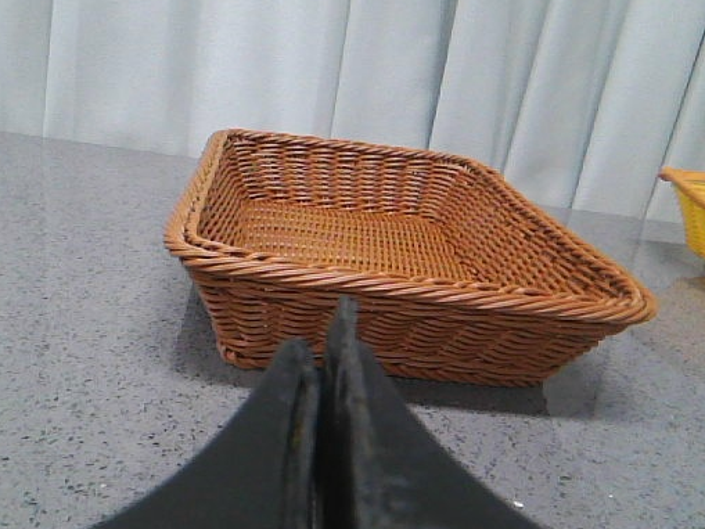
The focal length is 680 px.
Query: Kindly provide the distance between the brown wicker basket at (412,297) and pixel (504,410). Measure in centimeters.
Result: 9.0 cm.
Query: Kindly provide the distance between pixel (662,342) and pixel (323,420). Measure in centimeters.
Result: 42.3 cm.
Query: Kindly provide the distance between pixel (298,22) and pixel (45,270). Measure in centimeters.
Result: 42.9 cm.
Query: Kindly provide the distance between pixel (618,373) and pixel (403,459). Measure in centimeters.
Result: 37.1 cm.
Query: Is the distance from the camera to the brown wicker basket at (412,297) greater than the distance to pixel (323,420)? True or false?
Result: True.
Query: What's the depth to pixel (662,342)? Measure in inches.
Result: 18.5 in.
